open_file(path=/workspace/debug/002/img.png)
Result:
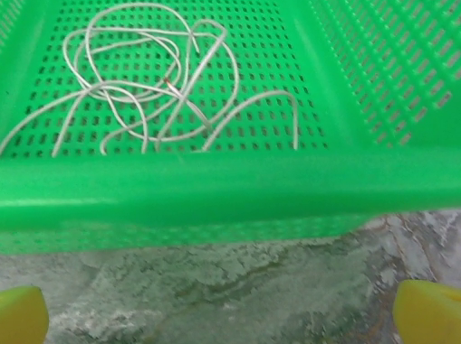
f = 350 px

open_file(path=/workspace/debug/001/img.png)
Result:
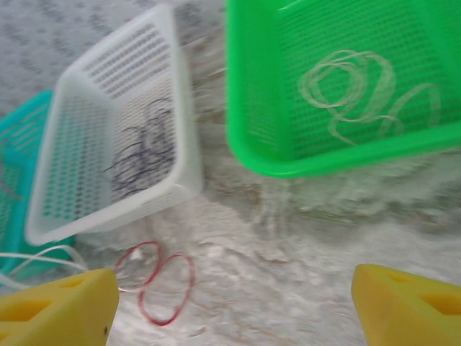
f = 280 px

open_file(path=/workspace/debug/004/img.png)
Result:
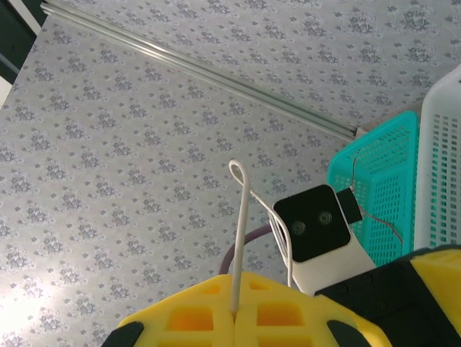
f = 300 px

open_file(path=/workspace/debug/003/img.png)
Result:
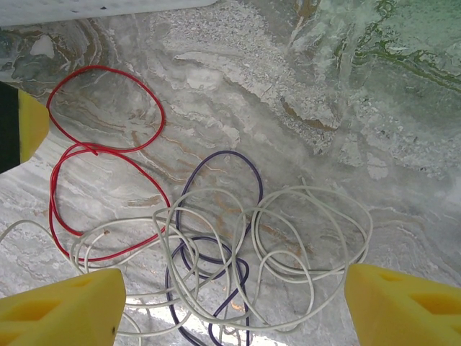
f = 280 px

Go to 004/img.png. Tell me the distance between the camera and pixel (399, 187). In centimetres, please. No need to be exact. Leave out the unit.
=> 61
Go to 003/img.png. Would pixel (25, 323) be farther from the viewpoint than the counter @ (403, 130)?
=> Nope
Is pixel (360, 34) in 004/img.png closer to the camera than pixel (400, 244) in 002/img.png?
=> Nope
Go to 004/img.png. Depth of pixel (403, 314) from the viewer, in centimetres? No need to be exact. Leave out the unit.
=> 16
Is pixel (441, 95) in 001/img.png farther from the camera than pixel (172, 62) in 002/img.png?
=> Yep
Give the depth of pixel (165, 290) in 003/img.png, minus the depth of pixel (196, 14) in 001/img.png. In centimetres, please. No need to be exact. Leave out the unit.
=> -36
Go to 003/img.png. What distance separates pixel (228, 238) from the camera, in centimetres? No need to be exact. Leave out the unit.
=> 18
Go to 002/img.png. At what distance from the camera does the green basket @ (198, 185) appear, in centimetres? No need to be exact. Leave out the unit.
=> 6
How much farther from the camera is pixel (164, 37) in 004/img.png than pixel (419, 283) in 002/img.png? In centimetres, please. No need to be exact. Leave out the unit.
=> 70
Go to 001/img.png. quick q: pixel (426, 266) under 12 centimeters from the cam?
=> Nope
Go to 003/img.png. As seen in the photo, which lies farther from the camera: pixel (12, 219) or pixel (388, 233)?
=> pixel (12, 219)
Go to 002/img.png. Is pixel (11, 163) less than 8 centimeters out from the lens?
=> Yep
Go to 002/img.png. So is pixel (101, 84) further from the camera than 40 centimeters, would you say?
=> Nope
